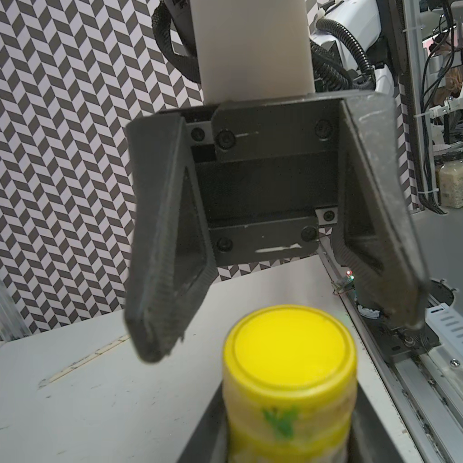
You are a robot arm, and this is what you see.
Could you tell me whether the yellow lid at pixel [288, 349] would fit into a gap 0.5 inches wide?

No.

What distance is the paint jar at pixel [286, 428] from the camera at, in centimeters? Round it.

6 centimeters.

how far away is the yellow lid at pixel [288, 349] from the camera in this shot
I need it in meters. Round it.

0.07 meters.

